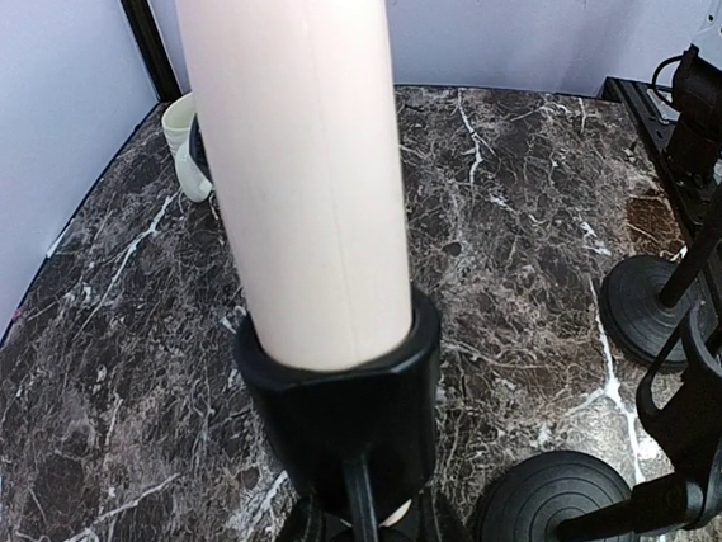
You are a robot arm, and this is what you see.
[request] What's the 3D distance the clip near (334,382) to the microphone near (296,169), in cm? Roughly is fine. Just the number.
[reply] 3
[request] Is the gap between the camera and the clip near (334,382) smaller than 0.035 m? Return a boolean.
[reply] false
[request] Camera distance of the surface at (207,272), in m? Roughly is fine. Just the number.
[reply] 0.39
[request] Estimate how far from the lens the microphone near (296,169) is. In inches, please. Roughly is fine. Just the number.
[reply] 2
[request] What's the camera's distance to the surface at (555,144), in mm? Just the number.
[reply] 452
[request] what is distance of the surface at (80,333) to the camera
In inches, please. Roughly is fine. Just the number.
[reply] 14
